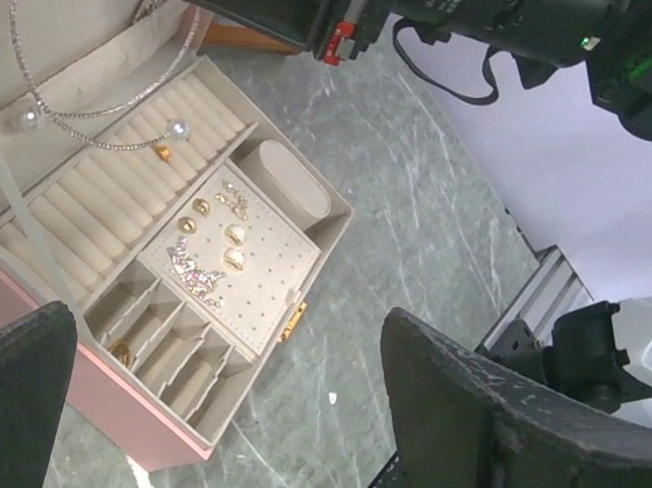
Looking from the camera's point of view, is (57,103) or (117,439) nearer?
(57,103)

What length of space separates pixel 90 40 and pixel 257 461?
0.991 ft

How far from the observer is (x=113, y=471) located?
0.35 m

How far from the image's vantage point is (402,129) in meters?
0.72

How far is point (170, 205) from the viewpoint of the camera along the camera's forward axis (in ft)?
1.20

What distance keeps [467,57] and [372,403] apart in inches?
20.25

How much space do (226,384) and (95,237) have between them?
117mm

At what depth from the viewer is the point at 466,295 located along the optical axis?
672mm

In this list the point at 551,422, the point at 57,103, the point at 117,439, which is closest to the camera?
the point at 551,422

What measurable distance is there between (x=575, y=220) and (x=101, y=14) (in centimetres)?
70.4

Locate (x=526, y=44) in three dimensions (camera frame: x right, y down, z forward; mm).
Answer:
(91, -92, 283)

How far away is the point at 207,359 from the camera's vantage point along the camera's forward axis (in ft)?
1.16

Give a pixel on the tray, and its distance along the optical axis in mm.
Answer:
(83, 208), 330 mm

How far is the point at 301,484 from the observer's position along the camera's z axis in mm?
437

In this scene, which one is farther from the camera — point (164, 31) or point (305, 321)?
point (305, 321)

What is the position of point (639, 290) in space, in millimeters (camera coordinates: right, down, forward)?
(406, 61, 825)

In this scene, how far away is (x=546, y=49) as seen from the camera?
28.6 centimetres

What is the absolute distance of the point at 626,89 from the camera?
28.4cm
